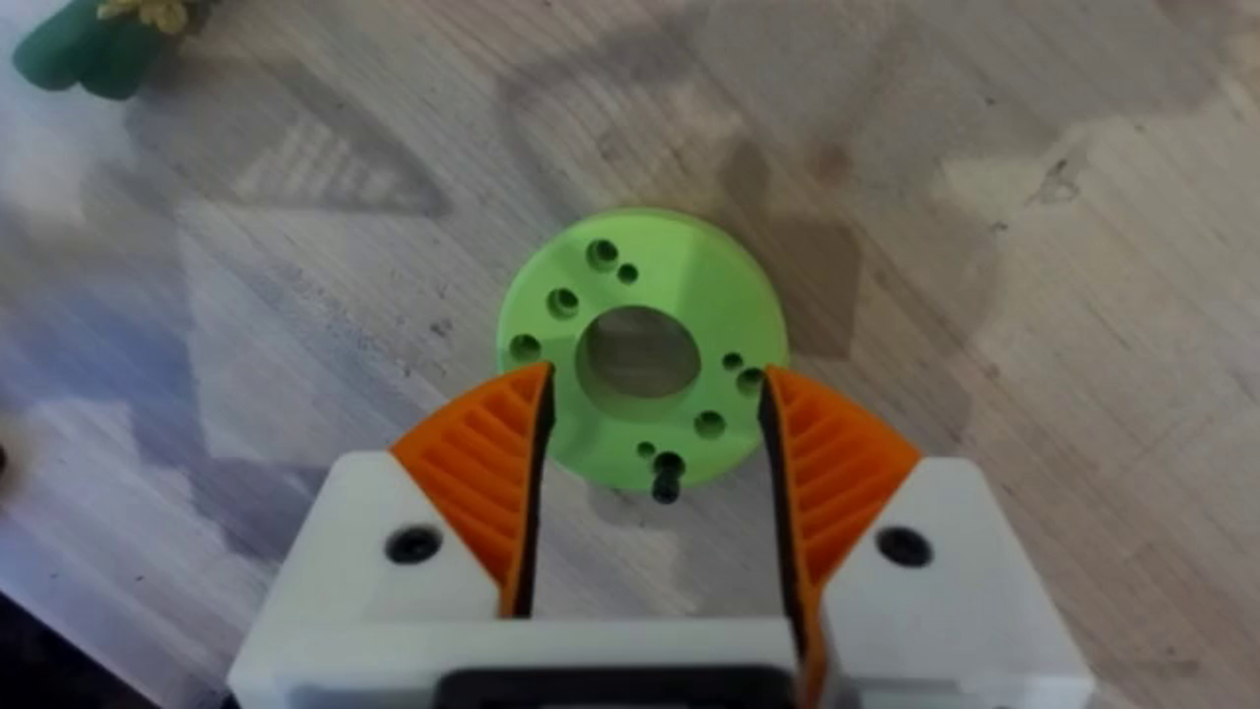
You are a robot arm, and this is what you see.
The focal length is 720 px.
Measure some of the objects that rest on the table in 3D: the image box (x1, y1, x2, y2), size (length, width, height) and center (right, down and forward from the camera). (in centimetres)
- green plastic object: [496, 209, 788, 494], [8.9, 8.3, 2.0], [0.6, -0.2, 22.7] cm

